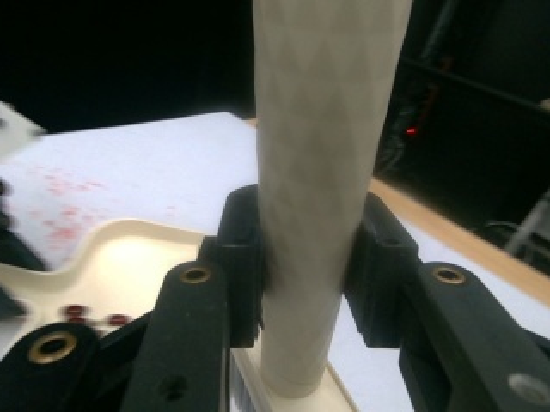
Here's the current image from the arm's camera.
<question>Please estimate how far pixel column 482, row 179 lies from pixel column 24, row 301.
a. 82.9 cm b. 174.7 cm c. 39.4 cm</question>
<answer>b</answer>
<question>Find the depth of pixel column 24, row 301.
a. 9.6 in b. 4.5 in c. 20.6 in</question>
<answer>a</answer>
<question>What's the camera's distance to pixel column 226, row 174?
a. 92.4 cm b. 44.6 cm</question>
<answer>b</answer>
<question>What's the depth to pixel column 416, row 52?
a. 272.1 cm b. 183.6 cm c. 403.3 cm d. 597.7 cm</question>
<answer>b</answer>
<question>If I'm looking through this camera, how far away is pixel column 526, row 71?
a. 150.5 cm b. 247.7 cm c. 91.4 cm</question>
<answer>a</answer>
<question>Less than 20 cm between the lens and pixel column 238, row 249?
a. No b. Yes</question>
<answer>b</answer>
